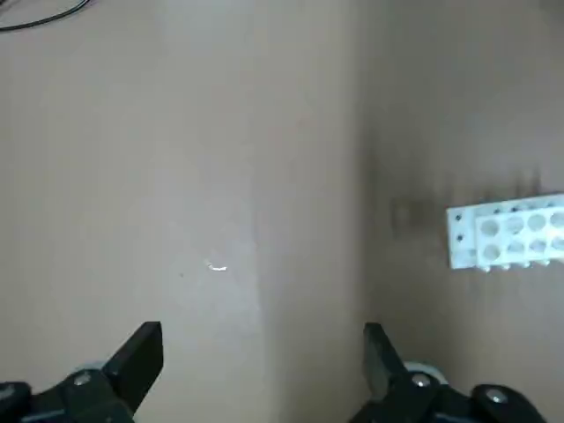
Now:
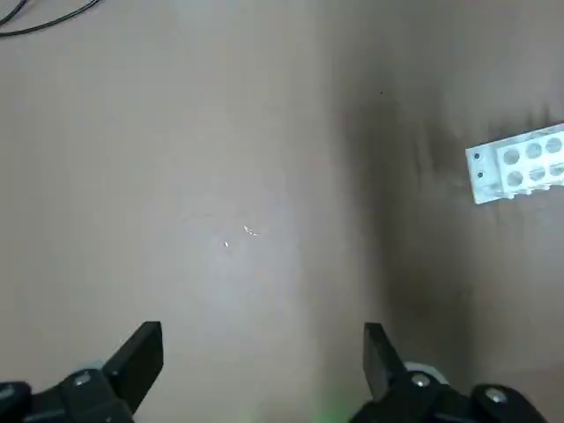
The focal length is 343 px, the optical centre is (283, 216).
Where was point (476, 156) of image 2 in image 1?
[457, 218]
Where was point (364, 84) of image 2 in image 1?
[345, 128]
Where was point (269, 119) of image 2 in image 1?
[241, 153]
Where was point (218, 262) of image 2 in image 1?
[172, 295]
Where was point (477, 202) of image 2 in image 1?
[452, 266]
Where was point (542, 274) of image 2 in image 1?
[517, 352]
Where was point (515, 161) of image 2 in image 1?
[494, 233]
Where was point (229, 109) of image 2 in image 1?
[201, 138]
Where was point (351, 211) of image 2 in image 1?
[317, 259]
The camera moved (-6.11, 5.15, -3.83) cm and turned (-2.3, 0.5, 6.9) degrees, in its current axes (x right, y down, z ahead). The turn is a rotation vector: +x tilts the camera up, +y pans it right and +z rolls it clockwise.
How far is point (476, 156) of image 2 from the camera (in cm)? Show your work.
In image 1: (457, 218)
Lens distortion: small
With the camera's turn undone = (457, 218) rotated by (2.3, -0.5, -6.9) degrees = (452, 184)
Disparity in y = 184 - 156 = 28 px
Pixels from centre = 184 - 216 = -32 px
Depth = (focal length × move down - pixels from centre × move ahead) / disparity = (343 × 5.15 - (-32) × (-3.83)) / 28 = (1766.45 - 122.56) / 28 = 1643.89 / 28 = 58.7 cm
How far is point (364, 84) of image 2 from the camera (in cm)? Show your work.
In image 1: (345, 128)
Lens distortion: small
With the camera's turn undone = (345, 128) rotated by (2.3, -0.5, -6.9) degrees = (331, 107)
Disparity in x = 331 - 364 = -33 px
Pixels from centre = 331 - 283 = 48 px
Depth = (focal length × move right - pixels from centre × move ahead) / disparity = (343 × (-6.11) - 48 × (-3.83)) / (-33) = (-2095.73 - (-183.84)) / (-33) = -1911.89 / (-33) = 57.9 cm
